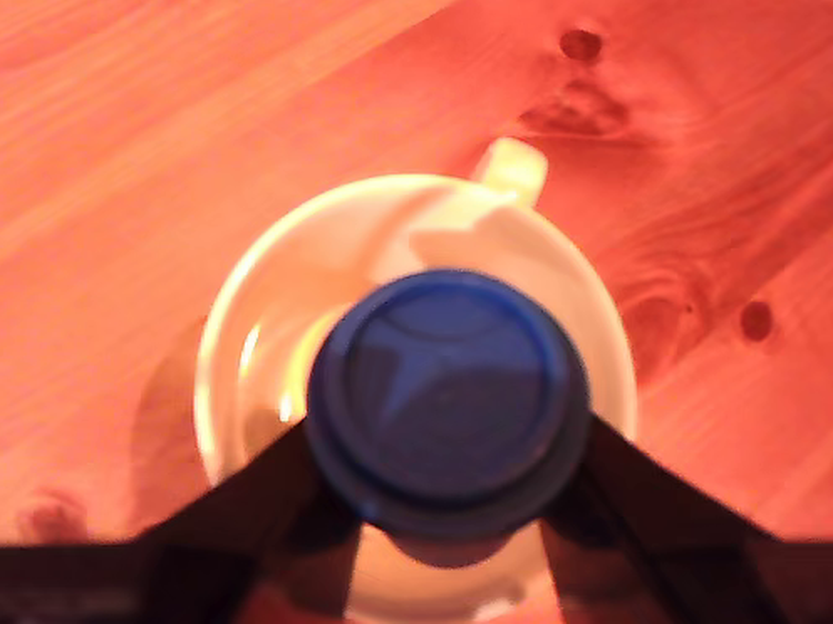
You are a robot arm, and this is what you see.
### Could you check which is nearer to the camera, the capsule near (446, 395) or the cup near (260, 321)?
the capsule

